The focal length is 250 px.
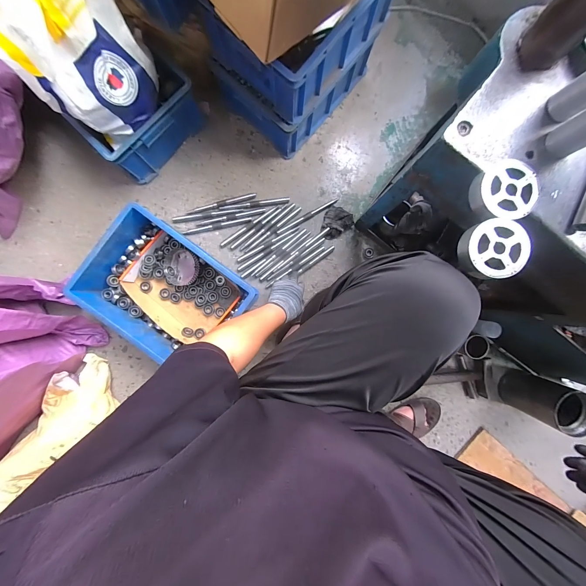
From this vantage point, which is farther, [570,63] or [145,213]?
[145,213]

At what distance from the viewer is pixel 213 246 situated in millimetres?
786

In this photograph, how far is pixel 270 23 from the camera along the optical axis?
0.414 metres

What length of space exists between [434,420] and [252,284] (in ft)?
2.313

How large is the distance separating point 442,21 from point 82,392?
1563mm

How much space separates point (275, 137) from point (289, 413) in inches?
28.82

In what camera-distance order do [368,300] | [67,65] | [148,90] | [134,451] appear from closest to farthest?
[134,451]
[368,300]
[67,65]
[148,90]

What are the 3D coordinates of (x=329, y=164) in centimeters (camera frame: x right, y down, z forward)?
(11.7, -40.9, 79.6)

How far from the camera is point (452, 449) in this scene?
0.806 m

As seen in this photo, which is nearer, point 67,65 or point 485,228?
point 485,228

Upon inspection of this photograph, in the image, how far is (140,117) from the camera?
618 mm

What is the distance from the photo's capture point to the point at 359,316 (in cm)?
32.7

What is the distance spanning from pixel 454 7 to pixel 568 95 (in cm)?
81.5

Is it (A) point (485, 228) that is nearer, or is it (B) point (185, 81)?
(A) point (485, 228)

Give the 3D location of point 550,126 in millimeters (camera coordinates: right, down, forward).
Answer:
(366, -237, 356)

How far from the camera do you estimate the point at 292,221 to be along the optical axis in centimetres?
78.3

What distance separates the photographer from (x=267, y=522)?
158 mm

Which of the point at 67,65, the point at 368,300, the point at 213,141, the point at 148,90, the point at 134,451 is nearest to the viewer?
the point at 134,451

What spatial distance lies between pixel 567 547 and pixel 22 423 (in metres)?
1.174

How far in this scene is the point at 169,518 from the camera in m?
0.137

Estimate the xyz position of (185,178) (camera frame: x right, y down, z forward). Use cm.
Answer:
(-33.6, -35.8, 78.2)

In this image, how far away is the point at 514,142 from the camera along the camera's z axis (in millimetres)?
356

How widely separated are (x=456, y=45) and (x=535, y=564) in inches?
50.02
